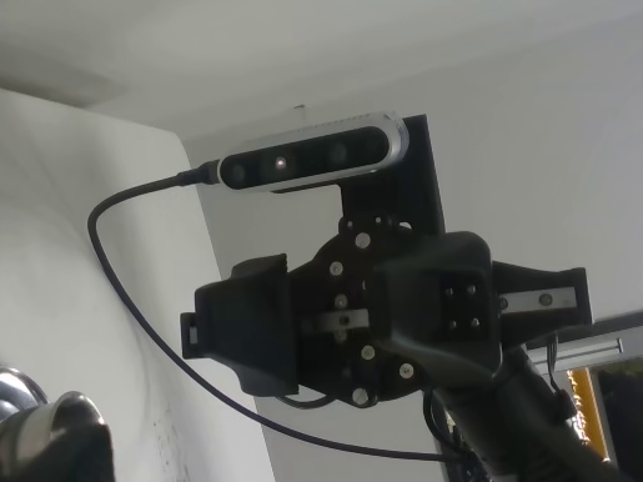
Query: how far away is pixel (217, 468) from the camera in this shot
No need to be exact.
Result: 62 centimeters
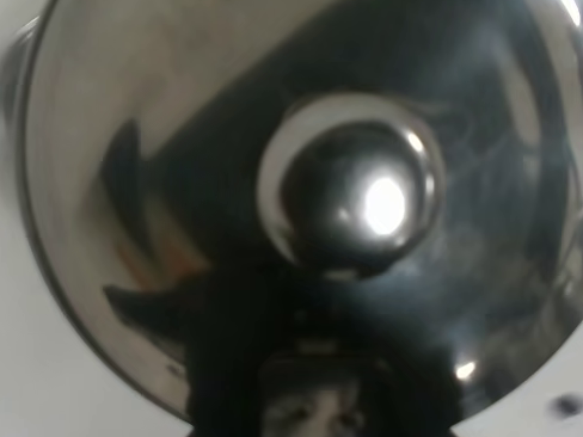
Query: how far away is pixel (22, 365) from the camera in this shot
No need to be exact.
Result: 25 centimeters
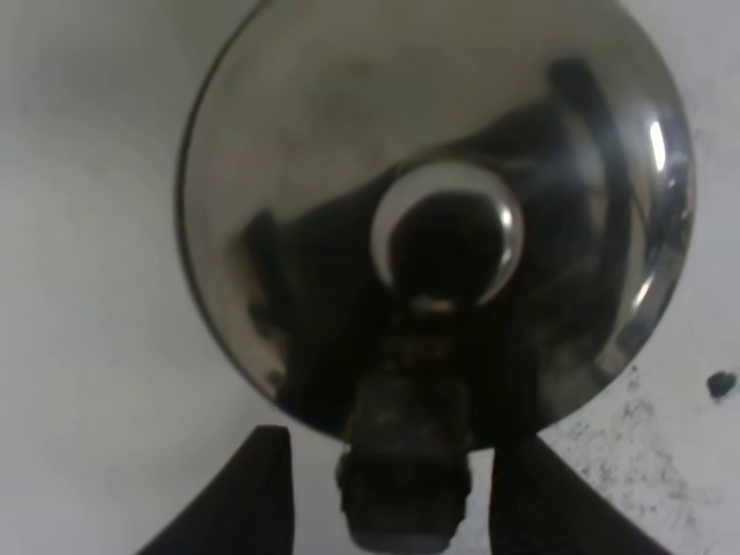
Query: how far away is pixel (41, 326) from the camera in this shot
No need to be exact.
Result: 20 centimeters
